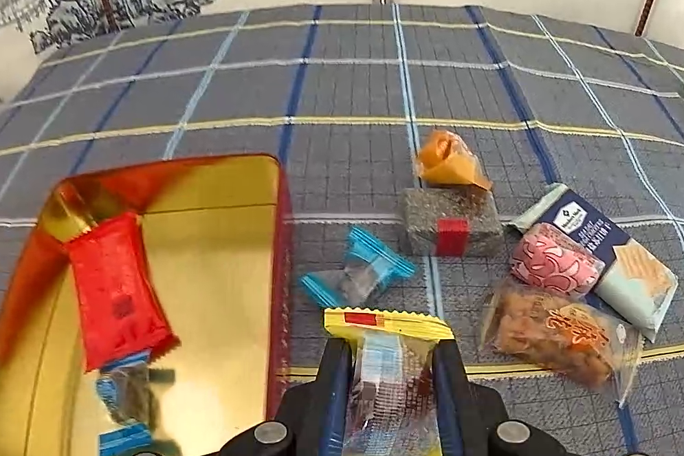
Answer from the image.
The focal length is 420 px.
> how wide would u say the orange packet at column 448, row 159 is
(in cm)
Around 4.4 centimetres
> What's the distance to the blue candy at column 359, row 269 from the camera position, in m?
Around 0.232 metres
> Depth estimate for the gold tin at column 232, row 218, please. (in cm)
Around 27.8 centimetres
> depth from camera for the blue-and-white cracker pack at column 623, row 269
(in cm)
Around 24.9 centimetres
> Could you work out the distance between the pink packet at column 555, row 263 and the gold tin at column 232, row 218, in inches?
Around 8.4 inches
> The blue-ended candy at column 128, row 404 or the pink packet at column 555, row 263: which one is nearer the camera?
The blue-ended candy
